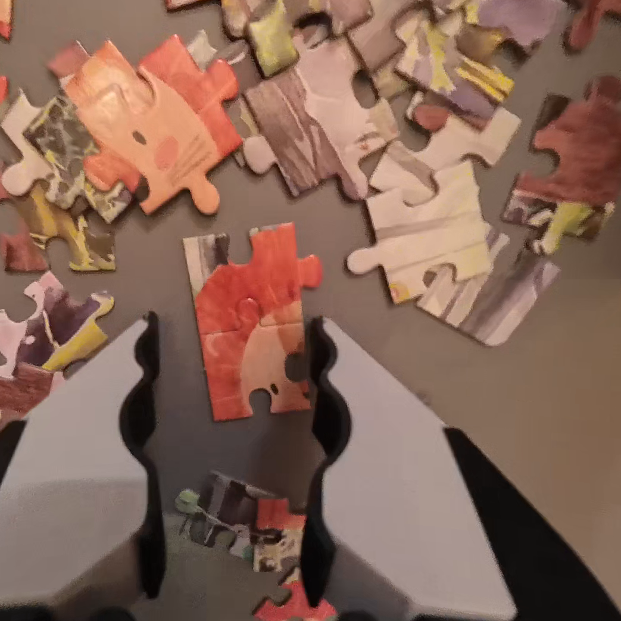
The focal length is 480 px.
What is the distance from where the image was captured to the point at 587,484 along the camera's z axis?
0.636 ft

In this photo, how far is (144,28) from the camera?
0.132m

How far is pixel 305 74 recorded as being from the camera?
140mm

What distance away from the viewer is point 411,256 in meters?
0.157

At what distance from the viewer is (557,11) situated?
0.148m

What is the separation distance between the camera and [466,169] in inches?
6.05

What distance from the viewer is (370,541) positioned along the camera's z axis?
6.9 centimetres

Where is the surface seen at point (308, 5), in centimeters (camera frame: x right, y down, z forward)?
(-0.3, -7.6, 13.4)

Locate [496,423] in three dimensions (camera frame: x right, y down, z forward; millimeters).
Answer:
(64, 42, 180)

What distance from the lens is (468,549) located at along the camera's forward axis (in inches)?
2.76

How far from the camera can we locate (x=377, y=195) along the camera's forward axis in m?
0.152
